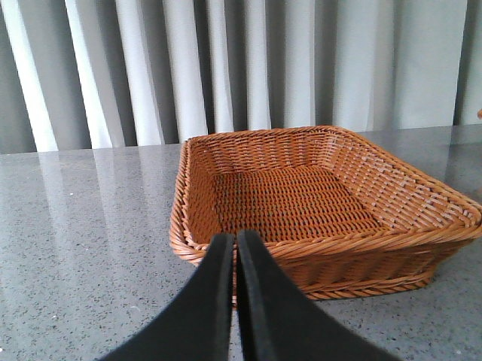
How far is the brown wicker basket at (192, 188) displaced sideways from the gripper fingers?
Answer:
4.5 cm left.
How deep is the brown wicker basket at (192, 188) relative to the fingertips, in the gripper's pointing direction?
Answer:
24.4 cm.
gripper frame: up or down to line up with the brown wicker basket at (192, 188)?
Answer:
Down.
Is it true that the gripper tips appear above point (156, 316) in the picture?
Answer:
Yes.
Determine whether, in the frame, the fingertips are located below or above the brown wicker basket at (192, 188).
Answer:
Below.
